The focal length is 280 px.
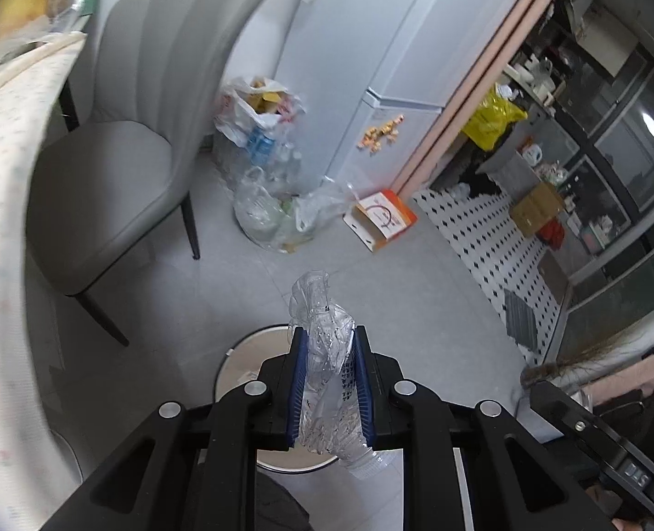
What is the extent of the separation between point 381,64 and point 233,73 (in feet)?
1.979

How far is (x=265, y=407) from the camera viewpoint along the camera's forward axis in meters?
0.073

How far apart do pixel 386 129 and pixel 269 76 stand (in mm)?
572

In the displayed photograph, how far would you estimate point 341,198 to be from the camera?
872mm

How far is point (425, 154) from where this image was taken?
1.119 m

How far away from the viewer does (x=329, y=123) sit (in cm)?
87.3

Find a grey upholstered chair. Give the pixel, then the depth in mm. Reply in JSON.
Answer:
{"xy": [112, 177], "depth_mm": 437}

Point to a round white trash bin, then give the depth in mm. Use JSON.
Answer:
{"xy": [241, 370], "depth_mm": 420}

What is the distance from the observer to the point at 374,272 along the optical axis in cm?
112.4

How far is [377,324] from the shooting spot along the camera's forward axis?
100.3cm

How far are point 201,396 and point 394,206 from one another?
3.464 ft

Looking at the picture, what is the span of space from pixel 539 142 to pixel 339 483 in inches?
116.68

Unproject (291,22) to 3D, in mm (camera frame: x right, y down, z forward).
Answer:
(-136, -926, 771)

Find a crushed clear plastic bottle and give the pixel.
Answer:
(328,374)

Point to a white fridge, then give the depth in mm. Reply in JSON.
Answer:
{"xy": [374, 85], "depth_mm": 688}

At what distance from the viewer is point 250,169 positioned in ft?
2.703

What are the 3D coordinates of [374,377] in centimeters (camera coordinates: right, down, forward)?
(1.6, 3.7, 8.7)

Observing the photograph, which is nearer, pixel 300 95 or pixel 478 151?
pixel 300 95

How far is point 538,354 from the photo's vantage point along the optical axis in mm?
1258

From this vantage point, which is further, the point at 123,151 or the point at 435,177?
the point at 435,177

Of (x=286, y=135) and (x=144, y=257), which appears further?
(x=286, y=135)
